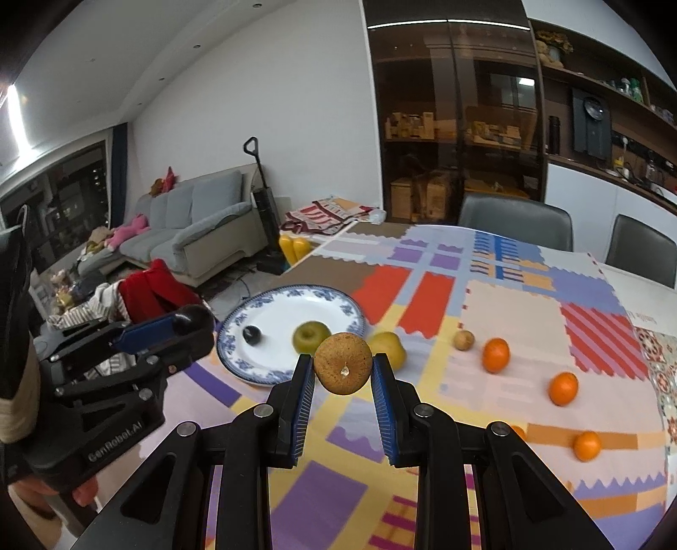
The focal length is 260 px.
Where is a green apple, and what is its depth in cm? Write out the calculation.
Location: (311, 336)
Edges: (295, 352), (321, 322)
Size in pixels = √((321 − 295)² + (352 − 322)²) = 40 px
True size ≈ 4.7 cm
Distance = focal length × true size / size in pixels = 260 × 4.7 / 40 = 30.6 cm
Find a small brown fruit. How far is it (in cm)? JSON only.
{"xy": [464, 340], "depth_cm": 29.6}
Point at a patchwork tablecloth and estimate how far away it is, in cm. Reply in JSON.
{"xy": [507, 316], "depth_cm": 34.6}
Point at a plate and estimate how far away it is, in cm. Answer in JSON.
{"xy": [275, 306], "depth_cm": 42.1}
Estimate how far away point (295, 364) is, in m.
0.312
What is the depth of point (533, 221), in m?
0.572
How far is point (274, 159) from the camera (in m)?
1.848
